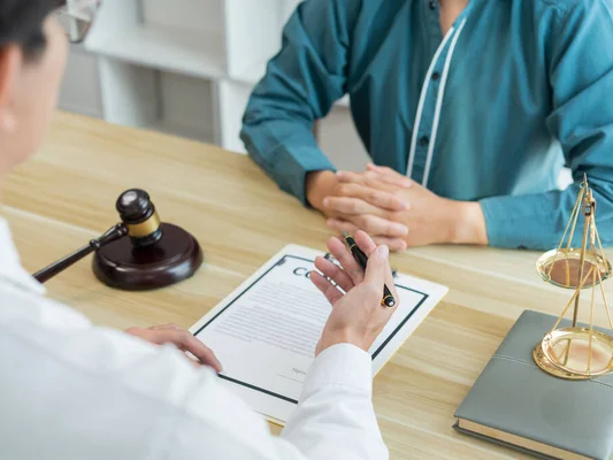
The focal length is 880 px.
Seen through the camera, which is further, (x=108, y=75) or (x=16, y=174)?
(x=108, y=75)

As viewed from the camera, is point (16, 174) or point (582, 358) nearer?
point (582, 358)

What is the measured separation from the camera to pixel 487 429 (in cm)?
108

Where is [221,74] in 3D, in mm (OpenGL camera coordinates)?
(-309, 565, -3174)

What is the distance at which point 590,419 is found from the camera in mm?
1075

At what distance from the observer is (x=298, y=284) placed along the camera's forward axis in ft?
4.60

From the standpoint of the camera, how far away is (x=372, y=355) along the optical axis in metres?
1.24

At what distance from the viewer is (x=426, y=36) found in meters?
1.80

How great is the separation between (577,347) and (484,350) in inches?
5.2

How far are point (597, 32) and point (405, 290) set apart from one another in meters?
0.61

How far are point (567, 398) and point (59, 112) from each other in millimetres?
1436

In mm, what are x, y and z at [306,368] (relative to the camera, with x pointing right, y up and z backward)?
(0, -191, -1204)

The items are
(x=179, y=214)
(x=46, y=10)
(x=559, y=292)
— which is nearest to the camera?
(x=46, y=10)

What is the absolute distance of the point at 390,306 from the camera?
1.16m

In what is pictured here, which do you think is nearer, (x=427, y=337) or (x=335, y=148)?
(x=427, y=337)

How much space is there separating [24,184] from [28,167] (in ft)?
0.28

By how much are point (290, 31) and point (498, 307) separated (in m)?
0.84

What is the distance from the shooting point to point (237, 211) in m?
1.66

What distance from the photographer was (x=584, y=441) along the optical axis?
105cm

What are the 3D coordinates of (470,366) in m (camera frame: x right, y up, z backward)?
(0.23, -0.19, -1.23)

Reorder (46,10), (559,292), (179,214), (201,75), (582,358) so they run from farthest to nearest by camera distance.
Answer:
(201,75) → (179,214) → (559,292) → (582,358) → (46,10)

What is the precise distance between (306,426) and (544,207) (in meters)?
0.79

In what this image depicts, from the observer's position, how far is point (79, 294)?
55.5 inches
